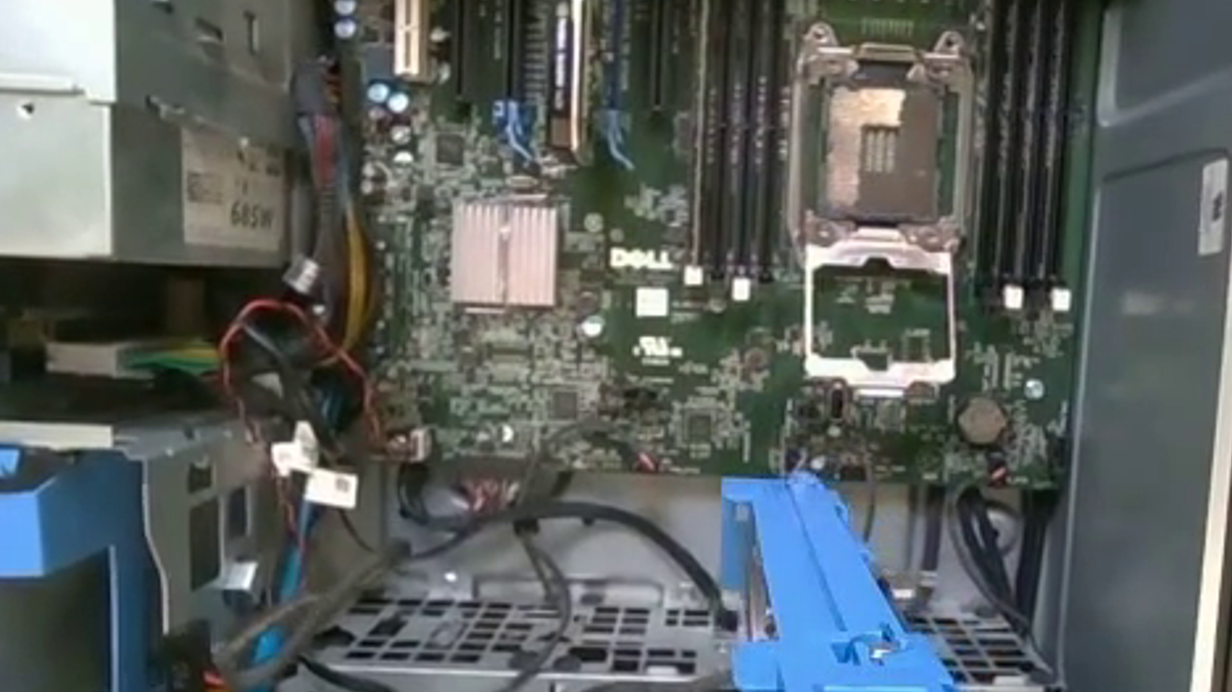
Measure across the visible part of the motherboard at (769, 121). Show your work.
Actual span ≈ 31.1 cm
Endpoints: (362, 114), (1088, 127)
Span in the image = √((1088 - 362)² + (127 - 114)²) = 726 px
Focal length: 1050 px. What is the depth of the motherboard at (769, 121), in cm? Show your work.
Distance from the camera = focal length · actual span / span in the image = 1050 · 31.1 / 726 = 45.0 cm
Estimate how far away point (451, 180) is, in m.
0.45
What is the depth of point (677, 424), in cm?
46.7
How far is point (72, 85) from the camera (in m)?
0.30
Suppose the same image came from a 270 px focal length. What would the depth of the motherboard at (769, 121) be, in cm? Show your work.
Distance from the camera = focal length · actual span / span in the image = 270 · 31.1 / 726 = 11.6 cm
